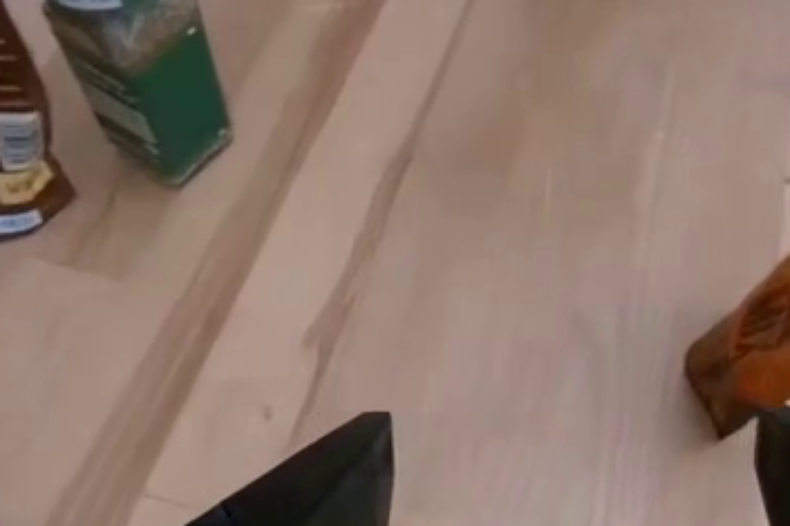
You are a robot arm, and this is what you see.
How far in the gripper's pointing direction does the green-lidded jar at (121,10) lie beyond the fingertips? 17.7 cm
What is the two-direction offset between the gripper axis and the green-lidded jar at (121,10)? left: 14.3 cm / up: 6.8 cm
